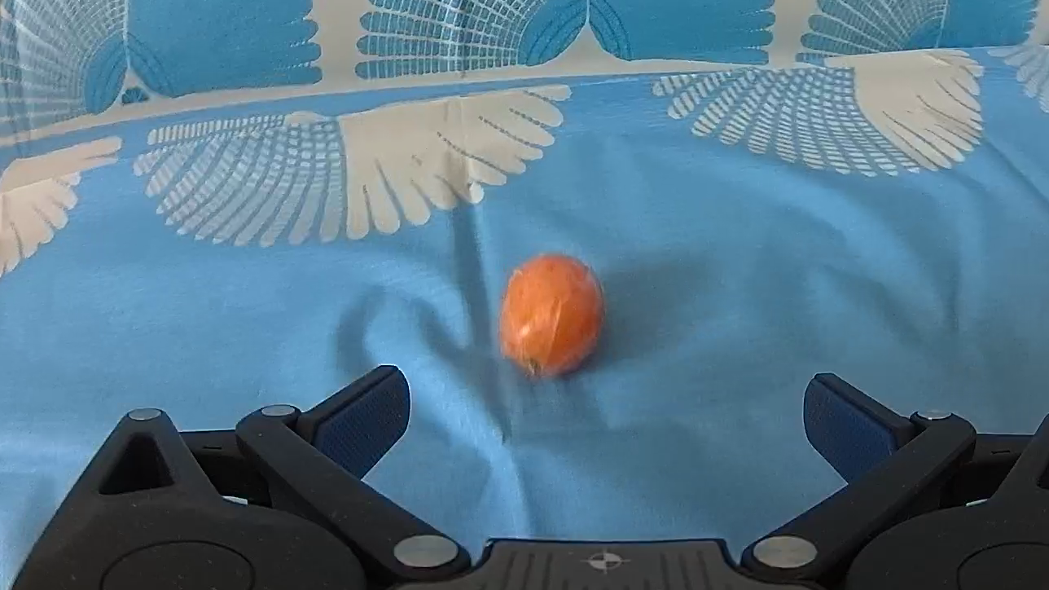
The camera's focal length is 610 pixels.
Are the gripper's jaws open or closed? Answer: The gripper's jaws are open.
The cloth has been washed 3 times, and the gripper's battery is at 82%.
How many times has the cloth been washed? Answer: 3 times
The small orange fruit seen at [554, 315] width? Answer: About 3.5 cm across.
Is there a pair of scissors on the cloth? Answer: No, there isn't.
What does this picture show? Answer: A small, rounded orange object that looks like a fruit lies on a blue patterned cloth, with the black fingers of a gripper on either side in front of it.
